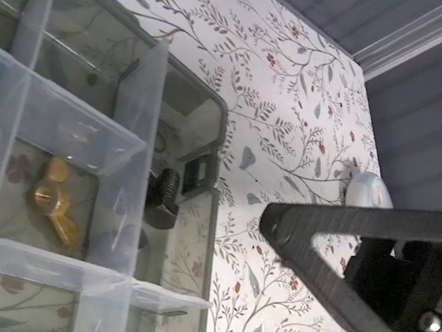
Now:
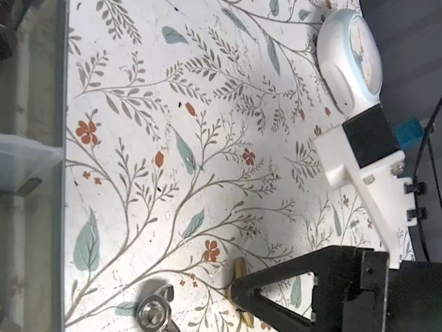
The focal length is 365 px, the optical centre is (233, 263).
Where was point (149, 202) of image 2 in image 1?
[228, 319]
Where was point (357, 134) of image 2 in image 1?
moved
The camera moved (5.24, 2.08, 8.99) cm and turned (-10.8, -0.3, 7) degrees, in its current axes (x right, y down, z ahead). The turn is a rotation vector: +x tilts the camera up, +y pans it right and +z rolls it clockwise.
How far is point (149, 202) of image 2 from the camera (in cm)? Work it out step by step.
Match in image 1: (228, 319)
Lens distortion: small
With the camera's turn undone = (228, 319) rotated by (10.8, 0.3, -7) degrees = (233, 250)
Parallax in x = 233 - 149 = 84 px
Pixels from centre = 233 - 233 = 0 px
Depth = (focal length * move right - pixels from centre * move ahead) / parallax = (365 * 5.24 - 0 * 8.99) / 84 = (1912.6 - 0) / 84 = 1912.6 / 84 = 22.8 cm
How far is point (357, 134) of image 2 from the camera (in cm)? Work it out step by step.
Match in image 1: it moved, so can't triangulate
Estimated depth ≈ 21.9 cm
